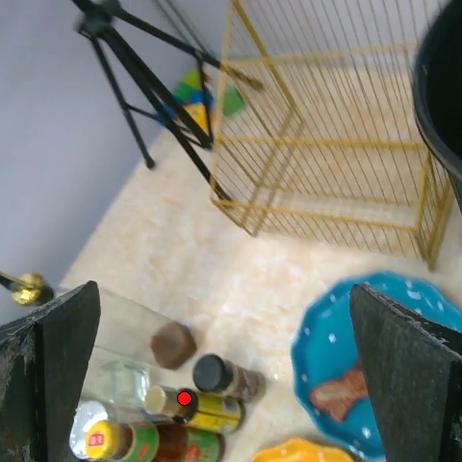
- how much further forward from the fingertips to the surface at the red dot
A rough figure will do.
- about 7cm
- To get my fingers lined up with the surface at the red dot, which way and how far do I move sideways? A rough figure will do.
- 5cm to the left
